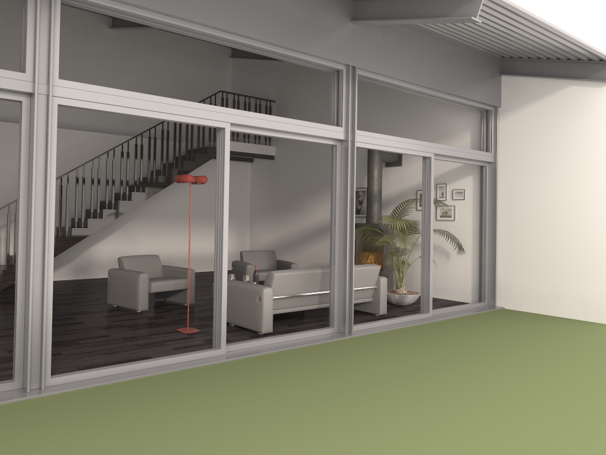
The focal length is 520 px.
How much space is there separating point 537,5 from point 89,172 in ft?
28.5

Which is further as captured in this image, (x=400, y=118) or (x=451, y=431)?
(x=400, y=118)

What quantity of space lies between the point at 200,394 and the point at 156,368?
0.77m

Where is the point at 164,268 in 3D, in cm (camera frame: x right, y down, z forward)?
(-212, 94, 803)

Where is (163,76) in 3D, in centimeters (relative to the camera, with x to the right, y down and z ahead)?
(-342, -319, 1283)

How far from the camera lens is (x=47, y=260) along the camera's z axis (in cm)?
391

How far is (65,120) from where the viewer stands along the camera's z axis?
11372 mm

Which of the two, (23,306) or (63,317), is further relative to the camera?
(63,317)

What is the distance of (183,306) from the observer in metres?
7.64

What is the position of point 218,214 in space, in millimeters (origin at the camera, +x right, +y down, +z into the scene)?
(-807, 67, 5017)

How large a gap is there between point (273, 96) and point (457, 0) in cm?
796

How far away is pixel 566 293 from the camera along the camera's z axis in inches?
286

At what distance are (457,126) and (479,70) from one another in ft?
3.92

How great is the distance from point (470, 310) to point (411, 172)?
2804 millimetres

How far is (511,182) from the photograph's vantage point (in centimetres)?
792

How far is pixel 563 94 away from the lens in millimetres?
7361

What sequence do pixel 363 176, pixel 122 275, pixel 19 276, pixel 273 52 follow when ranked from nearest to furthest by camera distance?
pixel 19 276
pixel 273 52
pixel 122 275
pixel 363 176

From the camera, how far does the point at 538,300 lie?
7.56 m

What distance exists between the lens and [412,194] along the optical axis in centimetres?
934

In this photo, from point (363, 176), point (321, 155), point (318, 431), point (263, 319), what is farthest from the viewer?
point (321, 155)

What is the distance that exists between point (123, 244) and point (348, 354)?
744 centimetres

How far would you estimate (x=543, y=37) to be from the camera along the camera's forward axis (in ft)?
20.4
